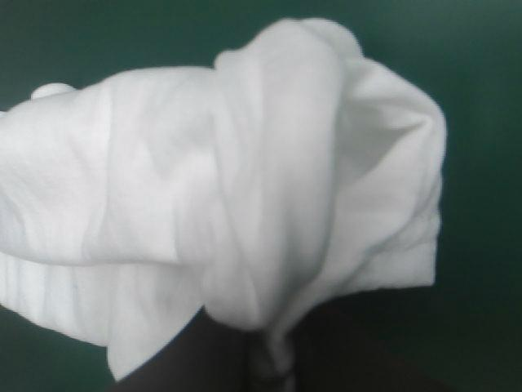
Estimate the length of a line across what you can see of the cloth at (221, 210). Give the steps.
Actual size ≈ 7.2 cm
Edge pixels: (182, 67), (254, 328)
Apparent size = sqrt((254 - 182)^2 + (328 - 67)^2) = 271 px
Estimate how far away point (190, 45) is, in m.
0.13
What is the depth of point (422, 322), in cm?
11.5
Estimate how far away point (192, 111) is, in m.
0.10
